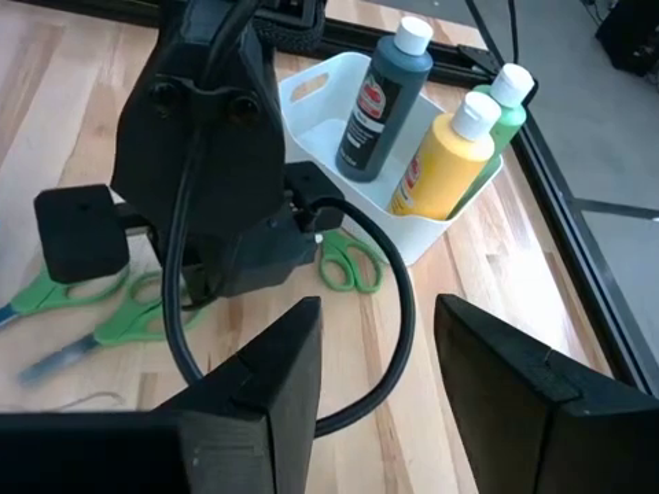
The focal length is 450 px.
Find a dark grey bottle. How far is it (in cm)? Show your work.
Position in the image: (400, 66)
Endpoints: (361, 89), (409, 109)
Size in pixels = √((409 − 361)² + (109 − 89)²) = 52 px
Actual size ≈ 4.5 cm
Distance = focal length × actual size ÷ size in pixels = 450 × 4.5 ÷ 52 = 38.9 cm
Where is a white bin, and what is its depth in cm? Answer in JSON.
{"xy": [317, 111], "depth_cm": 47.1}
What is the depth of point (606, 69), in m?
3.063
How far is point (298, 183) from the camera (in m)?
0.299
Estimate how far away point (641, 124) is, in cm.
273.1
